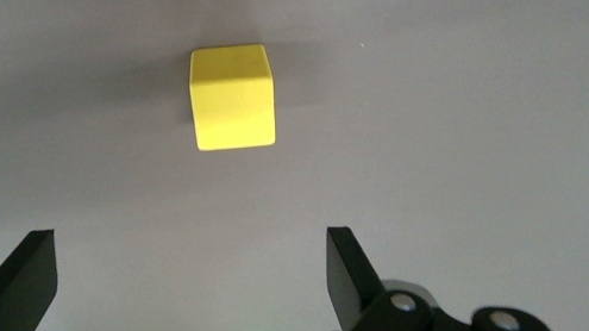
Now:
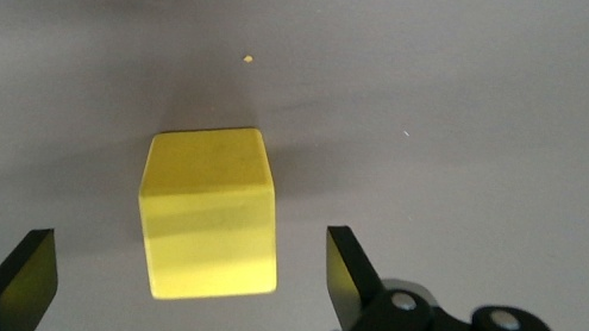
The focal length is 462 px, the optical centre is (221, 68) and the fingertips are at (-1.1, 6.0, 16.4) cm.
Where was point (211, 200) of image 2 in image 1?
[235, 87]
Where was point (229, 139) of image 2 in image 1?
[243, 51]
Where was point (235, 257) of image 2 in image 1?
[249, 123]
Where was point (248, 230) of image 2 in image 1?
[257, 106]
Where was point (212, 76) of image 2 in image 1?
[230, 9]
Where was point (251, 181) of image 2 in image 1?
[258, 75]
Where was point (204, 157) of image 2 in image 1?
[227, 63]
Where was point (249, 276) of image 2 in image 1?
[258, 134]
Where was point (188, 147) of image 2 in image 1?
[216, 56]
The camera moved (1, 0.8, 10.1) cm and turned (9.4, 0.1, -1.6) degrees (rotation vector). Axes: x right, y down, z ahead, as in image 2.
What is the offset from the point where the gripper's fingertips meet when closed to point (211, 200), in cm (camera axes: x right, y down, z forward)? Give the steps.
Same point in image 1: (235, 87)
Lens distortion: small
Without the rotation = (235, 87) rotated by (-9.4, -0.1, 1.6) degrees = (233, 165)
Shift in y = 165 - 200 = -35 px
Pixels from centre = 165 - 68 = 97 px
Depth = (focal length * move down - pixels from centre * move ahead) / shift = (462 * 0.8 - 97 * 10.1) / (-35) = (369.6 - 979.7) / (-35) = -610.1 / (-35) = 17.4 cm
Right of the camera = (x - centre x) * depth / focal length = (211 - 221) * 17.4 / 462 = -0.4 cm
Down from the camera = (y - centre y) * depth / focal length = (200 - 68) * 17.4 / 462 = 5.0 cm
From the fingertips = (right, down, depth) - fingertips = (-0.4, 5.0, 17.4) - (-1.1, 6.0, 16.4) = (0.7, -1.0, 1.0) cm
Is that point where the fingertips would close? maybe
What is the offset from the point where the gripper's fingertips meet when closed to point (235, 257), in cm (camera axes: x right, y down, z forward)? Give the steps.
Same point in image 1: (249, 123)
Lens distortion: small
Without the rotation = (249, 123) rotated by (-9.4, -0.1, 1.6) degrees = (246, 203)
Shift in y = 203 - 257 = -54 px
Pixels from centre = 203 - 68 = 135 px
Depth = (focal length * move down - pixels from centre * move ahead) / shift = (462 * 0.8 - 135 * 10.1) / (-54) = (369.6 - 1363.5) / (-54) = -993.9 / (-54) = 18.4 cm
Right of the camera = (x - centre x) * depth / focal length = (235 - 221) * 18.4 / 462 = 0.6 cm
Down from the camera = (y - centre y) * depth / focal length = (257 - 68) * 18.4 / 462 = 7.5 cm
From the fingertips = (right, down, depth) - fingertips = (0.6, 7.5, 18.4) - (-1.1, 6.0, 16.4) = (1.7, 1.5, 2.0) cm
Is that point where the fingertips would close? no
